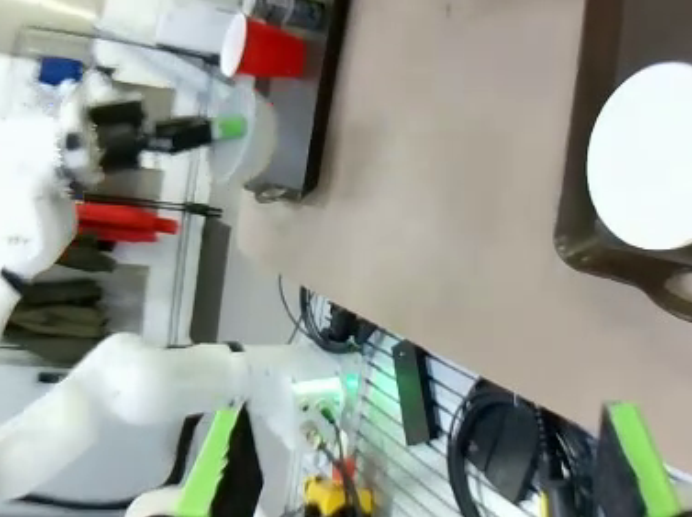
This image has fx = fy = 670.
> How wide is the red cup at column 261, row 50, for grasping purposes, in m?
roughly 0.081 m
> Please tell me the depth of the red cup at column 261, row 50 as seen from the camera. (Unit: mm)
roughly 956 mm
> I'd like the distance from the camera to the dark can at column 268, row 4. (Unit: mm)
roughly 928 mm
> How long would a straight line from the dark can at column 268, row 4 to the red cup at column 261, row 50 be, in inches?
roughly 2.8 in
